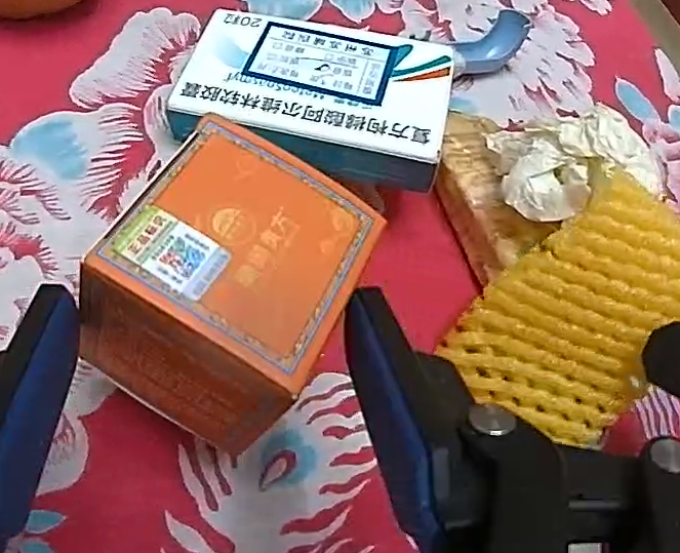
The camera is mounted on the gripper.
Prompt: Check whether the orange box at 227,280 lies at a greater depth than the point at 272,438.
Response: No.

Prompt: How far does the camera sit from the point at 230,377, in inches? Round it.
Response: 4 inches.

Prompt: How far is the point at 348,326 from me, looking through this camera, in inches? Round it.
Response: 5 inches.

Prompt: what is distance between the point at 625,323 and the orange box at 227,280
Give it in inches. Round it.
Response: 5 inches.

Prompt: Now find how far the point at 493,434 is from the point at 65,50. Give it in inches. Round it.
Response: 8 inches.

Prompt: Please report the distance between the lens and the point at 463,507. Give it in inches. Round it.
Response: 3 inches.

